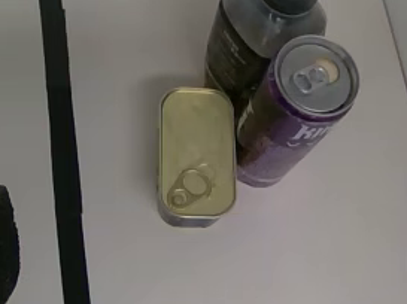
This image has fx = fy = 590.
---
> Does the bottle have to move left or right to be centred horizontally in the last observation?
left
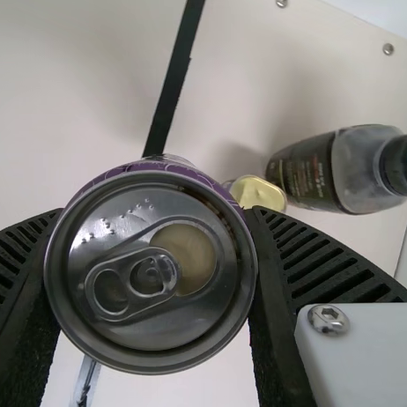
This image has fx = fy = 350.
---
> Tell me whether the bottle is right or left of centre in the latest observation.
right
